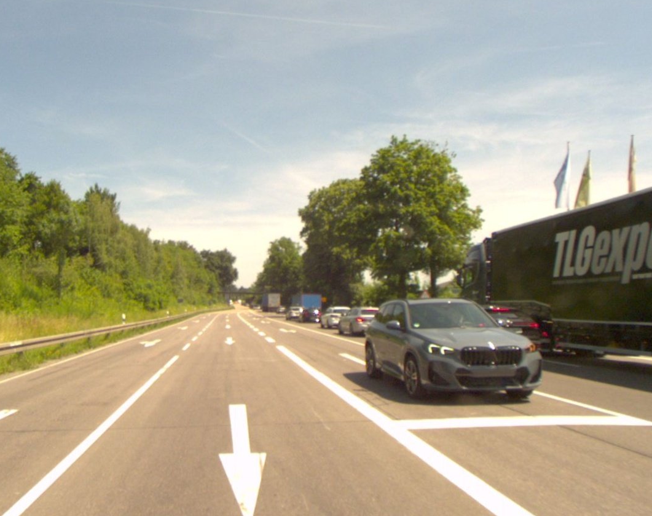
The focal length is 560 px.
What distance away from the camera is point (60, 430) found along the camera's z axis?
710 cm

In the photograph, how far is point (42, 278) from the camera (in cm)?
4637

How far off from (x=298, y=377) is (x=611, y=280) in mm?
7652

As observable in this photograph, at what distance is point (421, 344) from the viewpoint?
9181 mm

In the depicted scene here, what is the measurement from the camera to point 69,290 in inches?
1830

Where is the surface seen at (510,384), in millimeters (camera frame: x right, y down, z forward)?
(2548, 1850, 8603)

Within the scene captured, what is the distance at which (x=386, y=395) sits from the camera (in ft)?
33.5

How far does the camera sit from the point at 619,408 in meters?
9.44

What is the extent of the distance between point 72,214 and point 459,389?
36.9 meters

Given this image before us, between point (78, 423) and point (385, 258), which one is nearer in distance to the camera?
point (78, 423)

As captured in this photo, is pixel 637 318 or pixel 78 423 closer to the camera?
pixel 78 423

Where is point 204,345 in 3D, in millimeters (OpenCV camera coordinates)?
(-5305, 3727, 23108)

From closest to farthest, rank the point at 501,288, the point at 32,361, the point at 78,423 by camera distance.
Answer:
the point at 78,423
the point at 32,361
the point at 501,288

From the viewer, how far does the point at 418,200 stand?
51.7 meters

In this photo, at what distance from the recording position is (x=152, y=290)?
2773 inches

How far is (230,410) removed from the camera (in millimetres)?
8775

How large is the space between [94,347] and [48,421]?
15470mm

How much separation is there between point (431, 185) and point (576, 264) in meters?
38.0

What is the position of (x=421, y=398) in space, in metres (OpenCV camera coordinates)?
(1.37, 2.16, 8.84)

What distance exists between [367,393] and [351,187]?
67.2m

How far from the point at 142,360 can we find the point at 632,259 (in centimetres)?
1340

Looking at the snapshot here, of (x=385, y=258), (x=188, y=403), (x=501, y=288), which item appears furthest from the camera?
(x=385, y=258)
